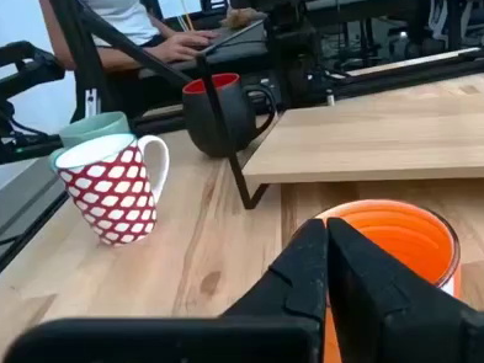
Which is nearer to bumping into the top border of the picture: the orange mug at pixel 402,227 or the red-lined mug at pixel 101,169?
the red-lined mug
If you crop this photo a little at a time from the top edge, which of the red-lined mug at pixel 101,169 or the orange mug at pixel 402,227 gets cut off first?
the red-lined mug
If the orange mug at pixel 402,227 and the red-lined mug at pixel 101,169 were packed in a box in reverse order from how the photo shows them, which side would the orange mug at pixel 402,227 be on, right or left?
left
For an arm entering from the left edge of the camera's view, which of the red-lined mug at pixel 101,169 or the orange mug at pixel 402,227 is first in line?
the red-lined mug
